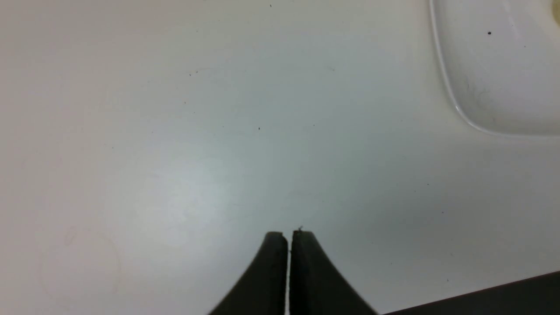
the spot at pixel [466, 89] camera depth	31.5cm
the spot at pixel [184, 100] depth	30.2cm
viewer distance to the spot at pixel [64, 172]	29.6cm
estimated depth of the spot at pixel [414, 259]	31.3cm
estimated 3D distance, the spot at pixel [184, 100] to the spot at pixel [142, 113]	3.3cm
